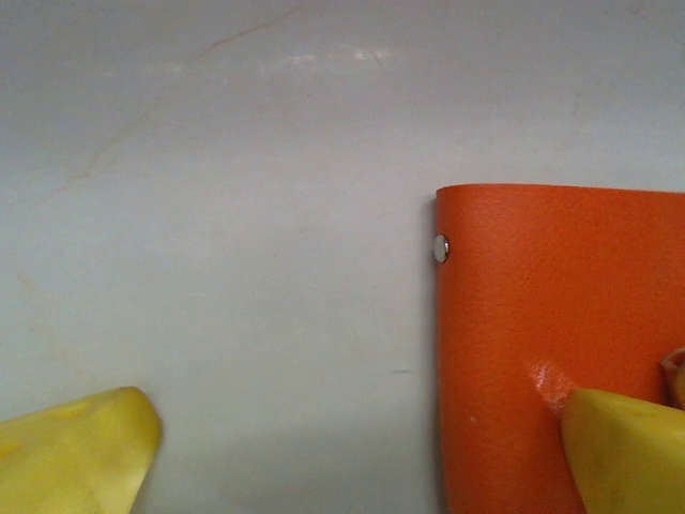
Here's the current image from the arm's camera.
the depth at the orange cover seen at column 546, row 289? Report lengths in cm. 9.9
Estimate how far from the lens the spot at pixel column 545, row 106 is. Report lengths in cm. 10.9
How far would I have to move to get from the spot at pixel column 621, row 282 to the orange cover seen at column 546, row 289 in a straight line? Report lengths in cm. 2.0
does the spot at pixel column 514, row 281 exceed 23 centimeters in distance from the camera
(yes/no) no
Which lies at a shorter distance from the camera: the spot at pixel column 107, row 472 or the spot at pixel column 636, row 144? spot at pixel column 107, row 472
